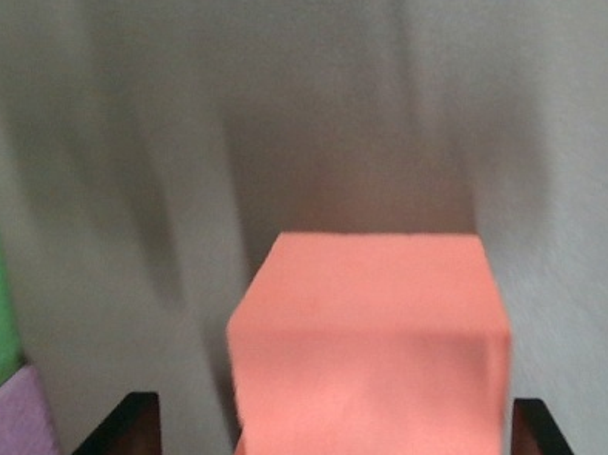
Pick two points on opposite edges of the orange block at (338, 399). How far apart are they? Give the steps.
Physical size ≈ 5.7 cm
Opposite edges: (234, 398), (507, 401)
Size in the image = √((507 - 234)² + (401 - 398)²) = 273 px
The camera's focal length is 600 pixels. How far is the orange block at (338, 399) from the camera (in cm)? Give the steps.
Distance = focal length · physical size / size in the image = 600 · 5.7 / 273 = 12.5 cm
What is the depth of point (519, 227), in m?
0.181
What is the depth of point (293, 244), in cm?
17.4
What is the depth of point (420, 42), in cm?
16.6
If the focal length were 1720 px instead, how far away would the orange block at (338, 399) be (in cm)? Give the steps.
Distance = focal length · physical size / size in the image = 1720 · 5.7 / 273 = 35.9 cm
